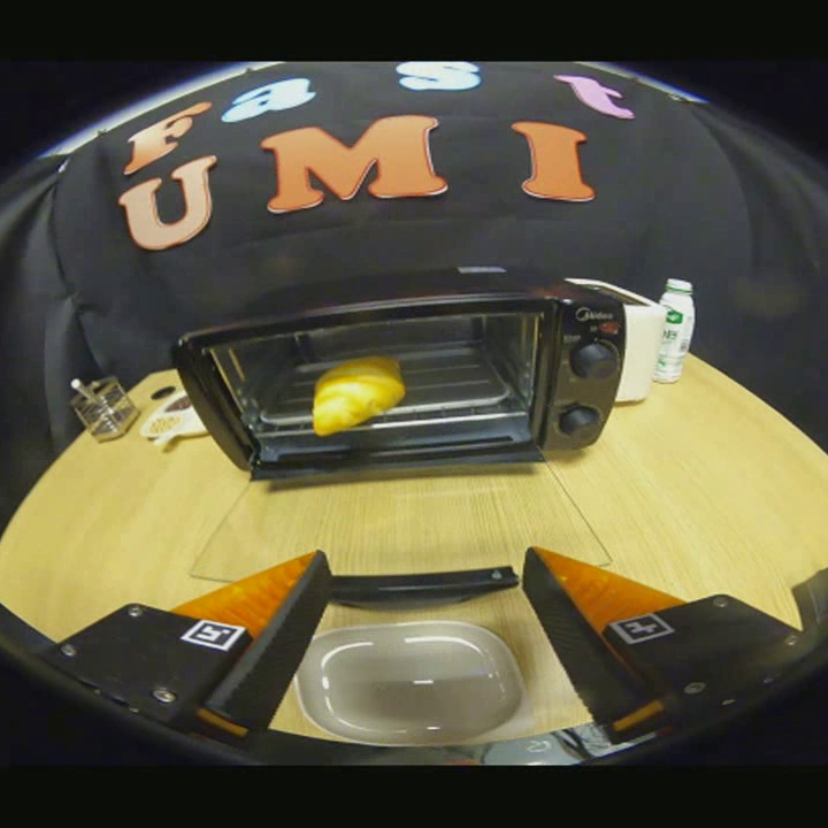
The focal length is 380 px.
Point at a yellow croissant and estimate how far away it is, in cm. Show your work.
Pixel: (361, 386)
Edge pixels: (313, 406), (400, 377)
Apparent span = sqrt((400 - 313)**2 + (406 - 377)**2) = 92 px
Actual span ~ 8.0 cm
Distance from the camera = focal length * actual span / apparent span = 380 * 8.0 / 92 = 33.0 cm
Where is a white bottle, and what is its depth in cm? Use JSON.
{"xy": [677, 306], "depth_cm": 40.1}
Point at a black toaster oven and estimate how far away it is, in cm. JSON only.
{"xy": [504, 340], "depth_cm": 38.1}
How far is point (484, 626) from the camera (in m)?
0.207
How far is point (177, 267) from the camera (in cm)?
83.2
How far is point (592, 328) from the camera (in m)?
0.253
